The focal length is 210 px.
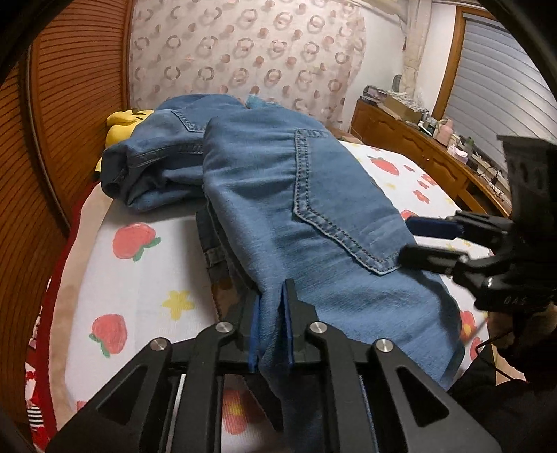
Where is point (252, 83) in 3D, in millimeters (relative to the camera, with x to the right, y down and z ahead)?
(-191, -1361, 1616)

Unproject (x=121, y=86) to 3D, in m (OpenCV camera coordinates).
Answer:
(-0.754, -0.725, 0.670)

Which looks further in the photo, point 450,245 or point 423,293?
point 450,245

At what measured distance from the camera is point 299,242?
127 mm

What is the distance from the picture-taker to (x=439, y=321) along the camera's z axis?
0.343 feet

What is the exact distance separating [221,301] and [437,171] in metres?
1.61

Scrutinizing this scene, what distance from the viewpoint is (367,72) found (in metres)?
1.60

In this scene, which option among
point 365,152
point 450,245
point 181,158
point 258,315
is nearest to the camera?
point 258,315

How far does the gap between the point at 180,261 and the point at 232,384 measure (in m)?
0.11

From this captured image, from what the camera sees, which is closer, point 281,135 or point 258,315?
point 258,315

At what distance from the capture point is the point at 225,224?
0.426 ft

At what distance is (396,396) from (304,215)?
0.11 meters

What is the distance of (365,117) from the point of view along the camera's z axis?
179.5cm

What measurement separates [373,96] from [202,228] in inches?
89.43

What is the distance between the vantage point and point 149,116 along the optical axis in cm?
24.4

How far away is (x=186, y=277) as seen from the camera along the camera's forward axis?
16.1 cm

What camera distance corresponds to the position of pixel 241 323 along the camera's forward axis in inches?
3.16
